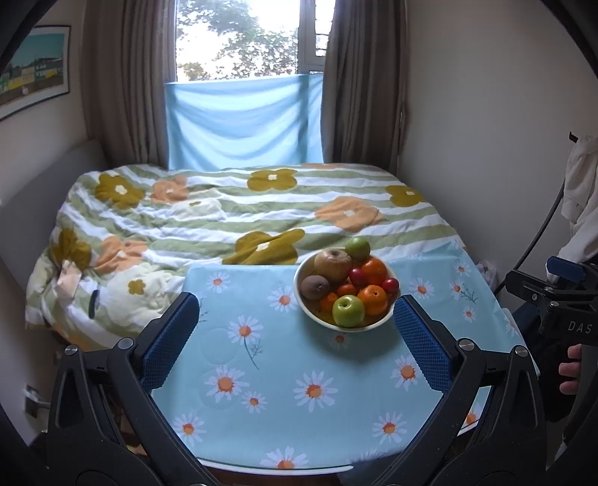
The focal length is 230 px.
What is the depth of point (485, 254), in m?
0.812
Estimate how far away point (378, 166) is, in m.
1.581
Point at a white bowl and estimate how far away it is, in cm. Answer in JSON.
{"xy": [305, 305], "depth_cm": 37.8}
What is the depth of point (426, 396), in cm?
24.6
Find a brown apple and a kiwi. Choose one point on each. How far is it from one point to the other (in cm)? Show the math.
Brown apple: at (332, 264), depth ≈ 40.5 cm
Kiwi: at (315, 286), depth ≈ 37.8 cm
Gap across the image ≈ 4.6 cm
Depth gap = 40.5 − 37.8 = 2.7 cm
Distance = √(gap across the image² + depth gap²) = √(4.6² + 2.7²) = 5.3 cm
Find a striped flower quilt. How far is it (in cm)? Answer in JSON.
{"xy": [224, 217], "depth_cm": 96.6}
